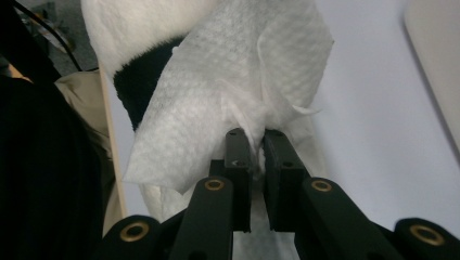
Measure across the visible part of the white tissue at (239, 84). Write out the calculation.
Actual span ≈ 9.5 cm
Opposite edges: (135, 142), (330, 35)
Span in pixels = sqrt((330 - 135)^2 + (142 - 35)^2) = 222 px
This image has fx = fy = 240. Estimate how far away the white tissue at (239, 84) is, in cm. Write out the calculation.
Depth = focal length * actual span / span in pixels = 240 * 9.5 / 222 = 10.3 cm
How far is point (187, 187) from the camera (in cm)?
10.3
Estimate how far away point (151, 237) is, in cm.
5.3
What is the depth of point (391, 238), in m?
0.056
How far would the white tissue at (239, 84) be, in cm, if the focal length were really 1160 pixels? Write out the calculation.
Depth = focal length * actual span / span in pixels = 1160 * 9.5 / 222 = 49.6 cm
